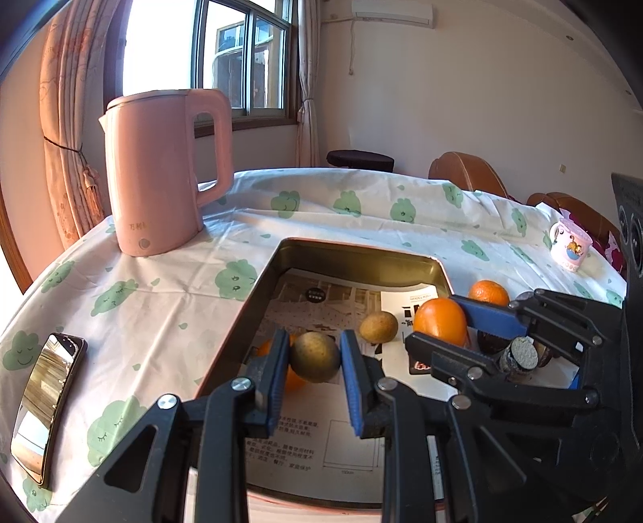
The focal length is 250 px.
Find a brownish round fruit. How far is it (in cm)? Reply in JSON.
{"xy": [314, 356], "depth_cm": 10.7}
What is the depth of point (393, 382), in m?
0.08
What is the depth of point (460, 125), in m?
1.74
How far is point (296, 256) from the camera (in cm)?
23.5
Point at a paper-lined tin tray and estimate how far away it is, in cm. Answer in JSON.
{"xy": [364, 252], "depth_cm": 22.0}
